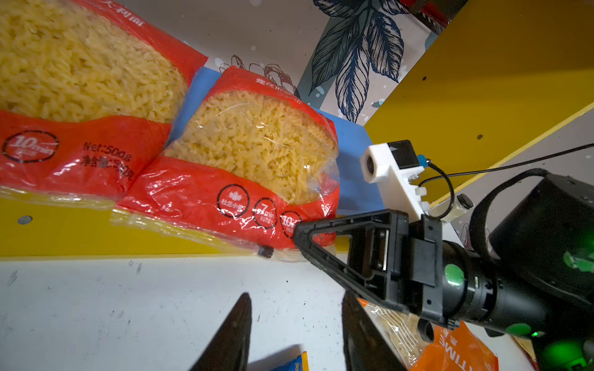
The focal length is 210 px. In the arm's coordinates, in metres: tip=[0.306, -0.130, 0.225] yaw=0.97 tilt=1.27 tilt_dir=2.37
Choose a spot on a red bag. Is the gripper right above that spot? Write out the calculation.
Red bag: at (79, 163)
Where the gripper would land: (207, 353)
Error right in the picture ≈ -0.126 m
Error up in the picture ≈ 0.067 m
Picture right, in the arm's axes = (cos(yaw), sin(yaw)) = (cos(0.97), sin(0.97)) = (0.565, 0.825)
Picture up, in the arm's axes = (-sin(yaw), cos(yaw)) = (-0.825, 0.565)
Move = error right * picture right + error up * picture up = -0.126 * (0.565, 0.825) + 0.067 * (-0.825, 0.565) = (-0.126, -0.066) m
Target = tip + move = (0.306, -0.130) + (-0.126, -0.066) = (0.180, -0.196) m
Length of the move = sqrt((-0.126)^2 + (-0.066)^2) = 0.142 m
Lined up (within 0.02 m)? 0.142 >= 0.02, so no
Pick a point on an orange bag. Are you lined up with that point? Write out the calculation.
Orange bag: at (456, 352)
Where the gripper would land: (207, 353)
Error right in the picture ≈ 0.386 m
Error up in the picture ≈ 0.014 m
Picture right, in the arm's axes = (cos(yaw), sin(yaw)) = (cos(0.97), sin(0.97)) = (0.565, 0.825)
Picture up, in the arm's axes = (-sin(yaw), cos(yaw)) = (-0.825, 0.565)
Move = error right * picture right + error up * picture up = 0.386 * (0.565, 0.825) + 0.014 * (-0.825, 0.565) = (0.207, 0.326) m
Target = tip + move = (0.306, -0.130) + (0.207, 0.326) = (0.513, 0.196) m
Length of the move = sqrt(0.207^2 + 0.326^2) = 0.386 m
Lined up (within 0.02 m)? 0.386 >= 0.02, so no
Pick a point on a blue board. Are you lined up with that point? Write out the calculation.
Blue board: at (353, 135)
Where the gripper would land: (207, 353)
Error right in the picture ≈ 0.154 m
Error up in the picture ≈ 0.293 m
Picture right, in the arm's axes = (cos(yaw), sin(yaw)) = (cos(0.97), sin(0.97)) = (0.565, 0.825)
Picture up, in the arm's axes = (-sin(yaw), cos(yaw)) = (-0.825, 0.565)
Move = error right * picture right + error up * picture up = 0.154 * (0.565, 0.825) + 0.293 * (-0.825, 0.565) = (-0.155, 0.293) m
Target = tip + move = (0.306, -0.130) + (-0.155, 0.293) = (0.151, 0.163) m
Length of the move = sqrt((-0.155)^2 + 0.293^2) = 0.331 m
Lined up (within 0.02 m)? 0.331 >= 0.02, so no
